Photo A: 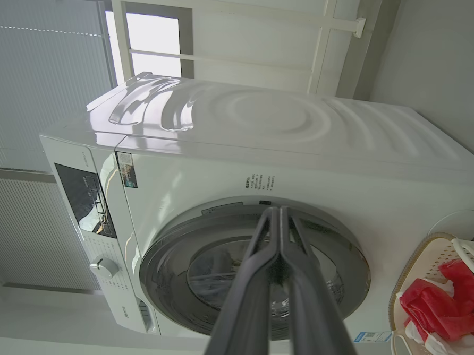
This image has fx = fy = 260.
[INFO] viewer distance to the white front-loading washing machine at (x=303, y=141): 48.1 cm
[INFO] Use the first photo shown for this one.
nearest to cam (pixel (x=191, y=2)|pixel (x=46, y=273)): pixel (x=191, y=2)
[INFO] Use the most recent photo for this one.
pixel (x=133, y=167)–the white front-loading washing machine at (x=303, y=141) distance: 29.4 cm
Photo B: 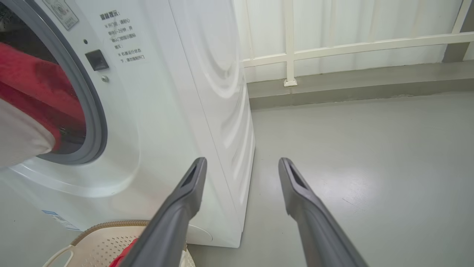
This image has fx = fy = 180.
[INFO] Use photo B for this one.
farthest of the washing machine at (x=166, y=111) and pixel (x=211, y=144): pixel (x=211, y=144)
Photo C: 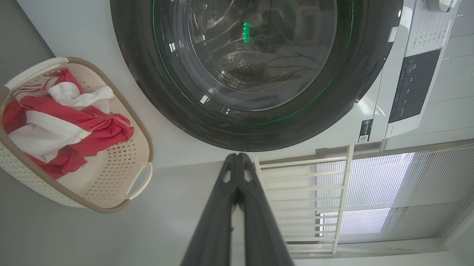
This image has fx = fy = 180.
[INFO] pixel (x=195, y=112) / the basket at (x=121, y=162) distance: 25.5 cm
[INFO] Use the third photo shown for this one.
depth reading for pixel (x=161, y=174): 72.5 cm
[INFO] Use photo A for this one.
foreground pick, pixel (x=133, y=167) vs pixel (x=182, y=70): pixel (x=133, y=167)
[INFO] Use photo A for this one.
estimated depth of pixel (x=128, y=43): 112.3 cm
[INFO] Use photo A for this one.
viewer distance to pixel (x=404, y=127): 56.9 cm
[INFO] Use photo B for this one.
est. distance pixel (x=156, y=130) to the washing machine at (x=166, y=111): 3.8 cm
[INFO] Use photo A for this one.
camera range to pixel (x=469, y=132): 50.7 cm
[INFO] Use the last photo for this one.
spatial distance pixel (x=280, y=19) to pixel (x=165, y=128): 36.3 cm
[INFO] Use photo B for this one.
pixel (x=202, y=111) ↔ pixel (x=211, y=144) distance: 5.6 cm
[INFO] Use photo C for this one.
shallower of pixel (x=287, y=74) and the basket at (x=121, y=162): pixel (x=287, y=74)
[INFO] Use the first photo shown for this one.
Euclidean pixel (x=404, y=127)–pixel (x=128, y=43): 109.6 cm
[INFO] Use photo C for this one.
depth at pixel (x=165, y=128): 46.8 cm
